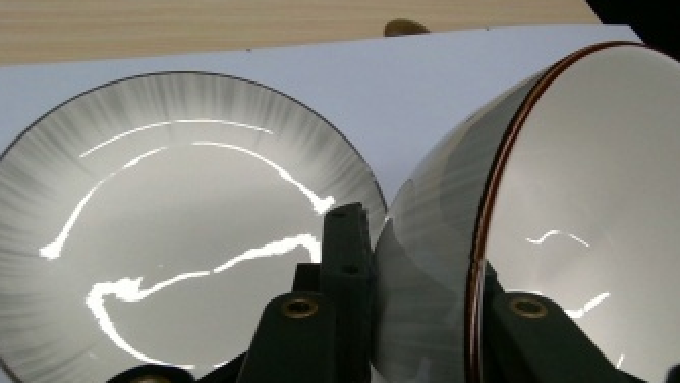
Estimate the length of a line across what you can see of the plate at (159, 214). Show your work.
Actual size ≈ 17.6 cm
Opposite edges: (0, 361), (289, 98)
Apparent size = √((289 − 0)² + (361 − 98)²) = 391 px
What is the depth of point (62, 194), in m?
0.209
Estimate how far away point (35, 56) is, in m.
0.271
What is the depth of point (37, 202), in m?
0.201
